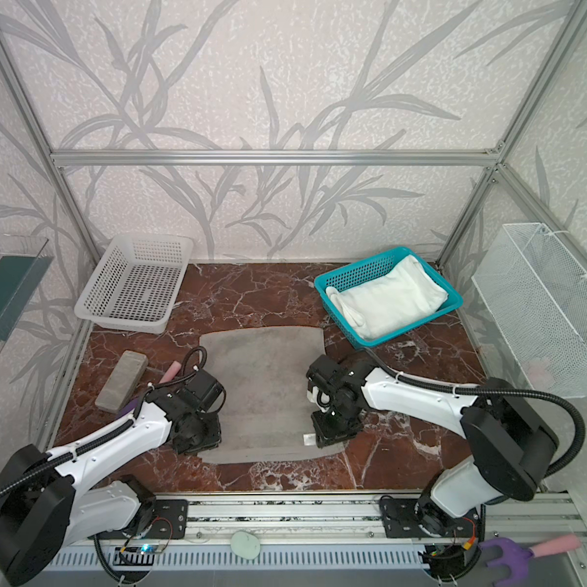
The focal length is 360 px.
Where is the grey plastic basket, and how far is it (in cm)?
(139, 277), 120.4 cm
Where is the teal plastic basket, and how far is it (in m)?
(365, 269), 1.129 m
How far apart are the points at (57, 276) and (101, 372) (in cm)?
31.5
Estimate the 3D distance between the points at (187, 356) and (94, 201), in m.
0.608
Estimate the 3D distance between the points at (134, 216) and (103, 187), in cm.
12.6
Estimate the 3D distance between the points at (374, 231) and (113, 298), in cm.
88.0
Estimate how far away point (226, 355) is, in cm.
100.2
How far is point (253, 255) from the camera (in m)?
1.275
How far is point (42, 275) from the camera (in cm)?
77.4
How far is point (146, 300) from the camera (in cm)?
114.1
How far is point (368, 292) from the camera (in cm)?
111.7
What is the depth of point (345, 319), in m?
0.986
